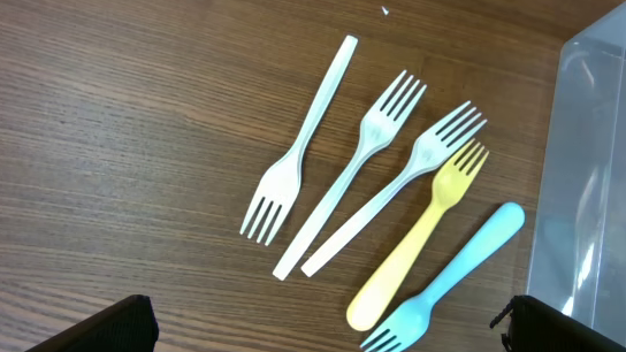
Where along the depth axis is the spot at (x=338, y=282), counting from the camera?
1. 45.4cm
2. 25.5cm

2. 25.5cm

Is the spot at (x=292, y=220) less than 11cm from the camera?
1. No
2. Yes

1. No

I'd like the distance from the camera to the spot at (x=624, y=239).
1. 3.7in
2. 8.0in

2. 8.0in

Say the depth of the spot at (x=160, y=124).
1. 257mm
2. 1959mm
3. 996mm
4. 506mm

1. 257mm

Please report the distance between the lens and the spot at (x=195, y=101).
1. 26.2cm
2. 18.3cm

1. 26.2cm

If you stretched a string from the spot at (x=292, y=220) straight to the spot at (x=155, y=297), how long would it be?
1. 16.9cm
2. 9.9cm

2. 9.9cm

